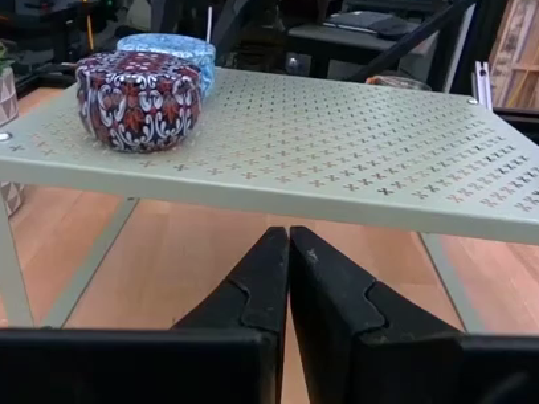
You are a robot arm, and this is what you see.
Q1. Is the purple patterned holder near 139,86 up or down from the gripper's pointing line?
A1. up

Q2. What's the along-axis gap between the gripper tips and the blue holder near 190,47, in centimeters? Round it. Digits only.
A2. 17

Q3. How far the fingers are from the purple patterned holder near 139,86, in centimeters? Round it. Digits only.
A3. 11

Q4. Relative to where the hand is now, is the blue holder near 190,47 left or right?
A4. left

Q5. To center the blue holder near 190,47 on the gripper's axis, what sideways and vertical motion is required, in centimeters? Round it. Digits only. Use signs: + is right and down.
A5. [-4, -4]

